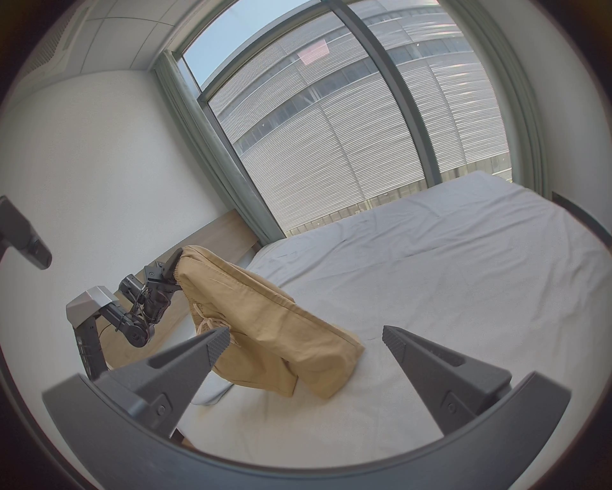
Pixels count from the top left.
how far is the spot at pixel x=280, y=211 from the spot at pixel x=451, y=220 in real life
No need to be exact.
about 53 inches
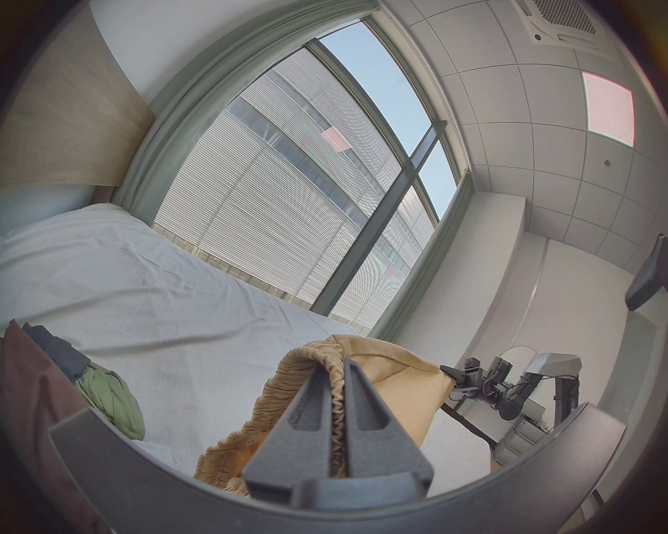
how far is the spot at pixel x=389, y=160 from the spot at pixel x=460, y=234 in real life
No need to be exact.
about 56 inches
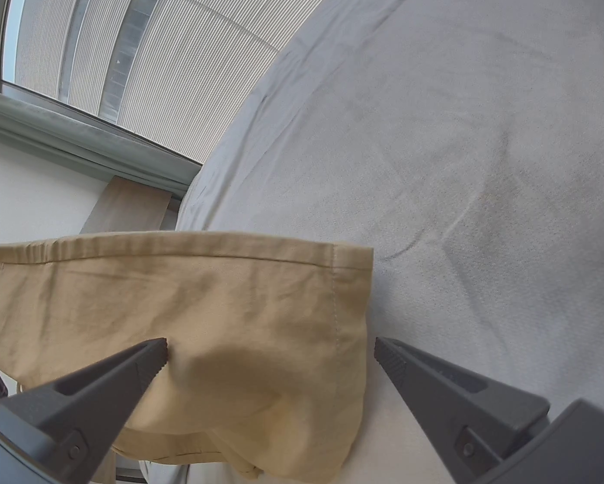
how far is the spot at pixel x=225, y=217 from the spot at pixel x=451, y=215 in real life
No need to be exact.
about 17 inches
